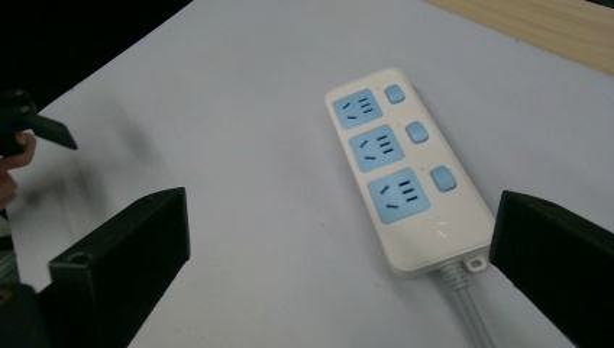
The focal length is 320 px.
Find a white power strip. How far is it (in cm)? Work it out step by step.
Location: (406, 174)
Endpoints: (364, 196), (455, 160)
Size in pixels = √((455 − 364)² + (196 − 160)²) = 98 px
Physical size ≈ 6.8 cm
Distance from the camera = focal length × physical size ÷ size in pixels = 320 × 6.8 ÷ 98 = 22.2 cm
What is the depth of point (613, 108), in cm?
23.6
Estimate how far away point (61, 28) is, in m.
0.480
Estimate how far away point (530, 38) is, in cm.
31.3
